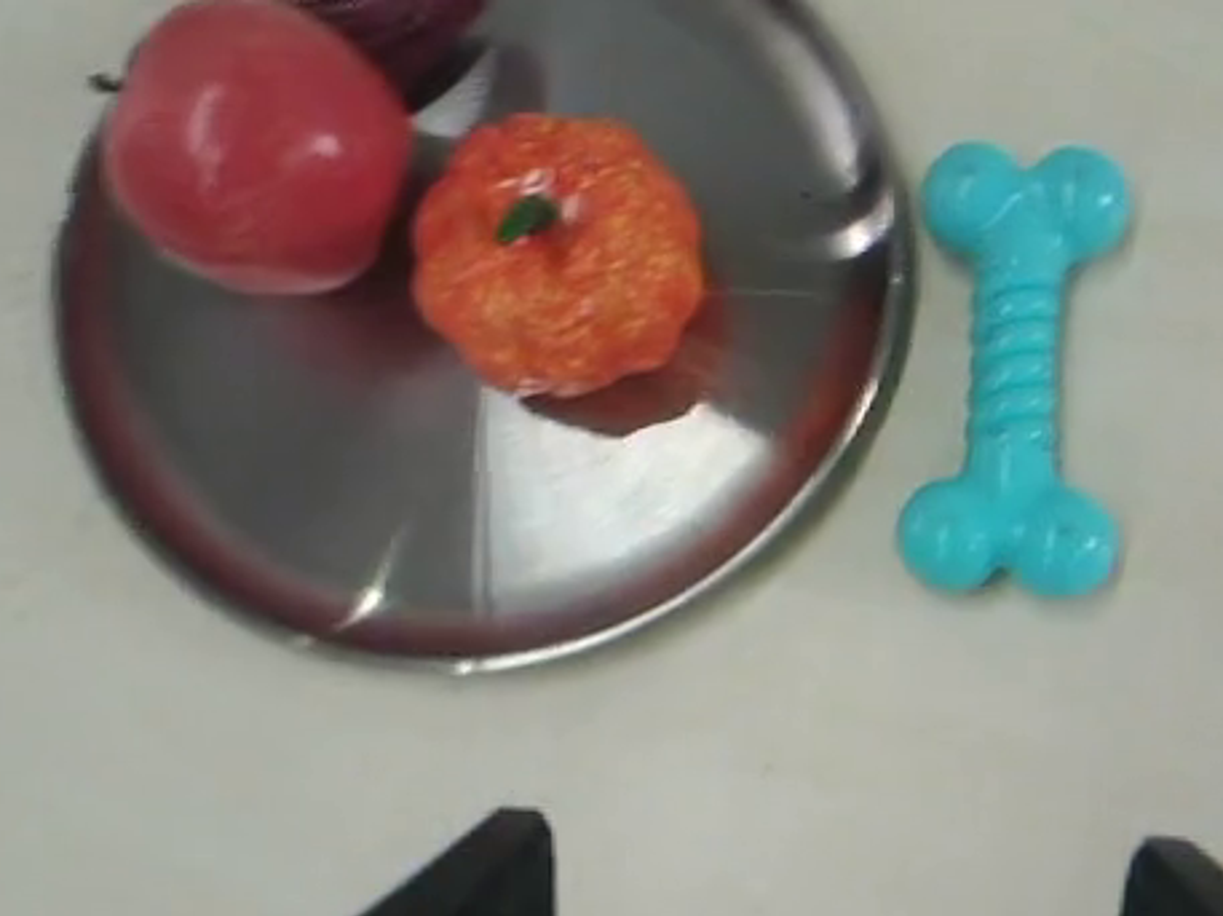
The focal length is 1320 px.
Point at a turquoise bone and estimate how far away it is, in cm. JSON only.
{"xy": [1015, 362], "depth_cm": 37.2}
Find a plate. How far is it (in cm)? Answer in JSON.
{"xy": [303, 539], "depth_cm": 39.9}
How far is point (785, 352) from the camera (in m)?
0.40
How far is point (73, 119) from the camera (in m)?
0.45
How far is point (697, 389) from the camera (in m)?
0.40
